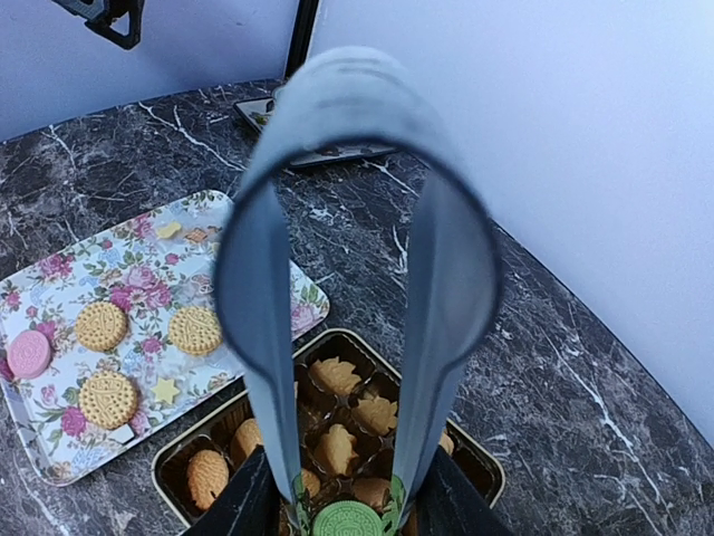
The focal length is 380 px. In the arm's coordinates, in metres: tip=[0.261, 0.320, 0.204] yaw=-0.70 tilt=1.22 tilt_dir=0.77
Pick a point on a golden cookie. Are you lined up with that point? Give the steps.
Golden cookie: pixel (100, 328)
Going straight down, the gripper lands at: (275, 523)
Gap right in the picture: about -0.167 m
Gap up in the picture: about 0.126 m
Picture right, in the arm's axes = (cos(yaw), sin(yaw)) = (cos(-0.70), sin(-0.70)) = (0.765, -0.644)
Picture up, in the arm's axes = (-sin(yaw), cos(yaw)) = (0.644, 0.765)
Move = gap right * picture right + gap up * picture up = -0.167 * (0.765, -0.644) + 0.126 * (0.644, 0.765) = (-0.047, 0.204) m
Target = tip + move = (0.261, 0.320) + (-0.047, 0.204) = (0.214, 0.524) m
Distance to move = sqrt((-0.047)^2 + 0.204^2) = 0.209 m
Lined up (within 0.02 m)? 0.209 >= 0.02, so no
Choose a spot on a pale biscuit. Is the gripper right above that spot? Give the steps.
Pale biscuit: pixel (194, 328)
Going straight down, the gripper lands at: (275, 523)
Gap right in the picture: about -0.084 m
Gap up in the picture: about 0.143 m
Picture right, in the arm's axes = (cos(yaw), sin(yaw)) = (cos(-0.70), sin(-0.70)) = (0.765, -0.644)
Picture up, in the arm's axes = (-sin(yaw), cos(yaw)) = (0.644, 0.765)
Move = gap right * picture right + gap up * picture up = -0.084 * (0.765, -0.644) + 0.143 * (0.644, 0.765) = (0.028, 0.163) m
Target = tip + move = (0.261, 0.320) + (0.028, 0.163) = (0.289, 0.483) m
Distance to move = sqrt(0.028^2 + 0.163^2) = 0.165 m
Lined up (within 0.02 m)? 0.165 >= 0.02, so no
